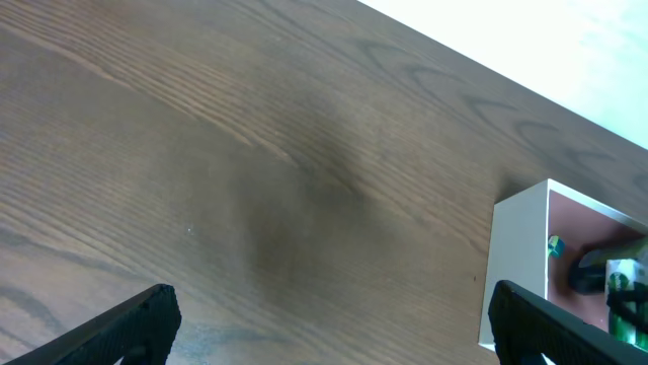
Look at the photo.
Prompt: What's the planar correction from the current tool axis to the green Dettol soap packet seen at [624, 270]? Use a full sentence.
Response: It's 30.5 centimetres right and 15.5 centimetres down in the gripper's frame.

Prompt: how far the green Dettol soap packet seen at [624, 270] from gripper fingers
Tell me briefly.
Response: 39.1 centimetres away.

